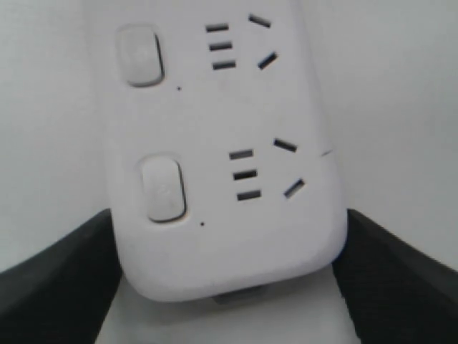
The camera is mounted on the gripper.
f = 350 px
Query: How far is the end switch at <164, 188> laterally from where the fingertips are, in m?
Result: Roughly 0.020 m left for the end switch at <164, 188>.
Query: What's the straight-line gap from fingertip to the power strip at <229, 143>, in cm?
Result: I estimate 3.8 cm.
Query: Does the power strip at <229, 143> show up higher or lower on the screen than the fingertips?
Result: The power strip at <229, 143> is higher in the picture.
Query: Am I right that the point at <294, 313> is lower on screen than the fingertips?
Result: Yes.
